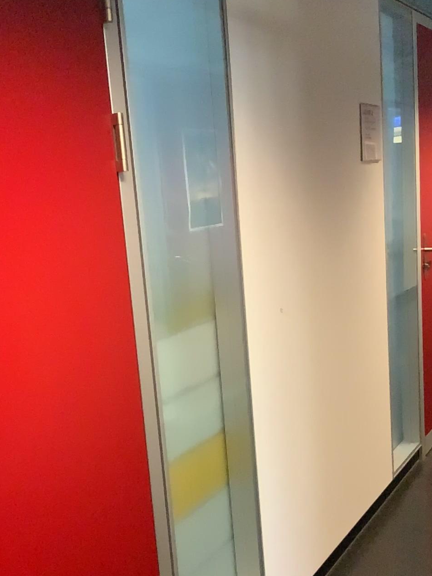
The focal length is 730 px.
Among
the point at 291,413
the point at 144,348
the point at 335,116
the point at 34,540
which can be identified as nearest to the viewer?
the point at 34,540

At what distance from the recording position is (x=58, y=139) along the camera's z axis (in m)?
1.44

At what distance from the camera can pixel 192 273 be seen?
2.11 meters

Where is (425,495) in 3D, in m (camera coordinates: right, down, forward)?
(0.95, 0.94, 3.29)

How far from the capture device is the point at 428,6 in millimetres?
3720

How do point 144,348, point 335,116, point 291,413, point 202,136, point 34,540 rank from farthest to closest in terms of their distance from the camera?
1. point 335,116
2. point 291,413
3. point 202,136
4. point 144,348
5. point 34,540

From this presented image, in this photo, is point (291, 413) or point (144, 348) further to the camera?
point (291, 413)

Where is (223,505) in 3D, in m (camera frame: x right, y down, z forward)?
(0.02, 0.66, 2.16)

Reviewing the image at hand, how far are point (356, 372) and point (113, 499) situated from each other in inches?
60.3

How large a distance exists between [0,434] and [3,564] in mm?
243

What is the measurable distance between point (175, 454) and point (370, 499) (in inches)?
54.7

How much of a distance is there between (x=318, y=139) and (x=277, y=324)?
0.70m

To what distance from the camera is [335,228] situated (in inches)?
106

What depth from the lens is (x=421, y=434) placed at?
392cm

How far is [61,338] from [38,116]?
43cm

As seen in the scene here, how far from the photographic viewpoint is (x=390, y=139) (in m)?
3.27

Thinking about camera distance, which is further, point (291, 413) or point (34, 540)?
point (291, 413)

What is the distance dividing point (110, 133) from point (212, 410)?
3.01 feet

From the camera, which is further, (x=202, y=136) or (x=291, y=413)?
(x=291, y=413)

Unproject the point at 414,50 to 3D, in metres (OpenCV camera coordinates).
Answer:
(0.94, -1.11, 3.56)

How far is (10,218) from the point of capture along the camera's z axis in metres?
1.33

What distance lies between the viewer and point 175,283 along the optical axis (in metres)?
2.04

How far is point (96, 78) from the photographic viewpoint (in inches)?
60.4
